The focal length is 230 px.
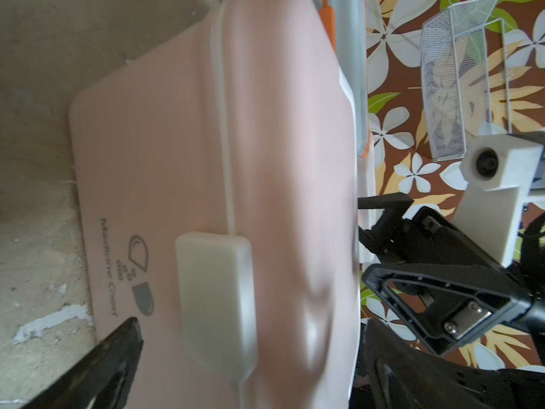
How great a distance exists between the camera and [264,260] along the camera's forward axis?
81mm

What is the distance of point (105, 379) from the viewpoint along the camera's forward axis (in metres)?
0.07

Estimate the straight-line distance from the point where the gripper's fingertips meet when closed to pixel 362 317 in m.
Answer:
0.73

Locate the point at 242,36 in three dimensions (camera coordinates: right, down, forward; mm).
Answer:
(-9, -47, 67)

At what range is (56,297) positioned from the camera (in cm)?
13.1

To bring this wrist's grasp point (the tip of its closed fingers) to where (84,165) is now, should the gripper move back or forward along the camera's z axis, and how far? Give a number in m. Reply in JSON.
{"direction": "forward", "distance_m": 0.034}

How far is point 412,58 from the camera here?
60.2 cm

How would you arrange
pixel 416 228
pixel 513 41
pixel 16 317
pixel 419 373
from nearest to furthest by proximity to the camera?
pixel 419 373
pixel 16 317
pixel 416 228
pixel 513 41

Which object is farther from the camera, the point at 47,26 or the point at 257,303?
the point at 47,26

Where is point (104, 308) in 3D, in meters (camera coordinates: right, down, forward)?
(-0.107, 0.062, 0.137)

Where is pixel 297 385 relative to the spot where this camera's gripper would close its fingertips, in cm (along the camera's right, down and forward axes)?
(1.7, 1.3, -0.9)

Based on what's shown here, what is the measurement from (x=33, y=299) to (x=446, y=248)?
292 millimetres

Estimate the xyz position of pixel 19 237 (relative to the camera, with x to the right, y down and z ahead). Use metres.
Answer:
(-0.141, 0.017, 0.116)

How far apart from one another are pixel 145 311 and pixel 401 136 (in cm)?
69.4

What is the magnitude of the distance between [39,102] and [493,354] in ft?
2.99

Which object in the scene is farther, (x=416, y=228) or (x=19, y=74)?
(x=416, y=228)

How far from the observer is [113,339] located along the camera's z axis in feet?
0.25

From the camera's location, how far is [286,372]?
86 mm

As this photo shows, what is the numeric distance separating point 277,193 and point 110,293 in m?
0.12

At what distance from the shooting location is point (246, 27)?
6.7cm

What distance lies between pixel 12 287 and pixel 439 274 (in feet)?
0.83

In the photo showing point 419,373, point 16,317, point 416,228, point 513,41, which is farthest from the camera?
point 513,41

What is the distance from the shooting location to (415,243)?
0.23 meters

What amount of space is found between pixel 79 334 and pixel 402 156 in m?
0.71

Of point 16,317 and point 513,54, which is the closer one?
point 16,317

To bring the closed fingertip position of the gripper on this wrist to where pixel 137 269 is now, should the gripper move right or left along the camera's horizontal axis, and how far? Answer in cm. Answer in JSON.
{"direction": "left", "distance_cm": 6.3}

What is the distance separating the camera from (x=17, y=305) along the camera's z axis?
115mm
